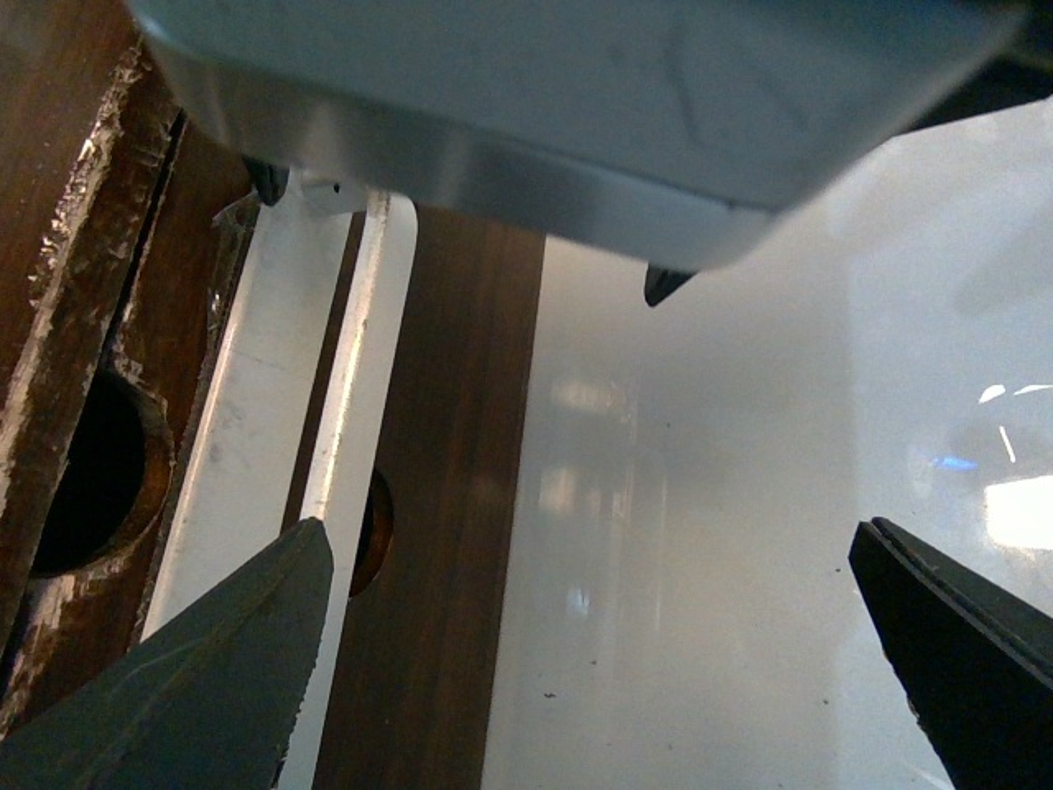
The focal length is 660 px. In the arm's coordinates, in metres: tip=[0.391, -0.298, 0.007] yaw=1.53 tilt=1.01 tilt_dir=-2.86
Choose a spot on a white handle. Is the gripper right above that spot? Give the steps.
White handle: pixel (265, 446)
Going straight down, the gripper lands at: (746, 631)
Gap right in the image ≈ -0.085 m
Gap up in the image ≈ 0.031 m
Image right, in the arm's axes = (cos(yaw), sin(yaw)) = (cos(1.53), sin(1.53)) = (0.041, 0.999)
Image up, in the arm's axes = (-sin(yaw), cos(yaw)) = (-0.999, 0.041)
Move = gap right · image right + gap up · image up = -0.085 · (0.041, 0.999) + 0.031 · (-0.999, 0.041) = (-0.034, -0.084) m
Target = tip + move = (0.391, -0.298) + (-0.034, -0.084) = (0.357, -0.382) m
Distance to move = √((-0.034)² + (-0.084)²) = 0.091 m
Lined up (within 0.02 m)? 0.091 ≥ 0.02, so no
